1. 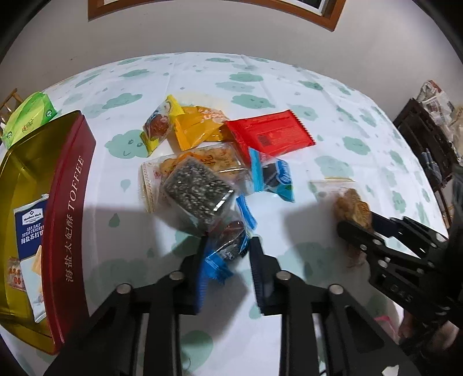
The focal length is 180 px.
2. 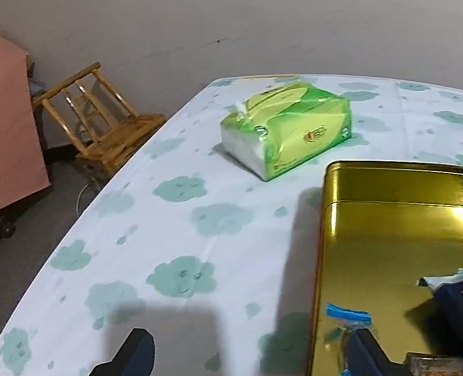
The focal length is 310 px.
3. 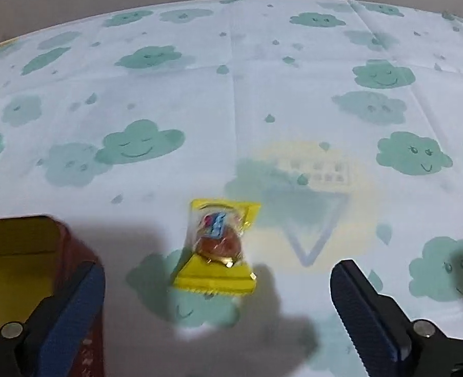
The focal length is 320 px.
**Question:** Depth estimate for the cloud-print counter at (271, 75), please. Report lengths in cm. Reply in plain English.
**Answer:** The depth is 26.9 centimeters.

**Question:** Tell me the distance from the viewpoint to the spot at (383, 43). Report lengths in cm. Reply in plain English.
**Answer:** Maybe 30.0 centimeters.

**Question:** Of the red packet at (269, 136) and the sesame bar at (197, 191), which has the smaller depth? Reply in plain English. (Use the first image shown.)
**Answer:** The sesame bar.

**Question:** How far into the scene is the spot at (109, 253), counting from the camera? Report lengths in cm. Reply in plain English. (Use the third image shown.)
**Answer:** Maybe 18.4 centimeters.

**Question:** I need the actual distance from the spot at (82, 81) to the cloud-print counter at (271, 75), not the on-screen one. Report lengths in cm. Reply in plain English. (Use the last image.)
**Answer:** Close to 19.0 centimeters.

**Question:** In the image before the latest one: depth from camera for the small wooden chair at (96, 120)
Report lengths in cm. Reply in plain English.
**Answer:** Close to 155.1 centimeters.

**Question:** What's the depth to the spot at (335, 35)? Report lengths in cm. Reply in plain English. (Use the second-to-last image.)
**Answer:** That's 105.3 centimeters.

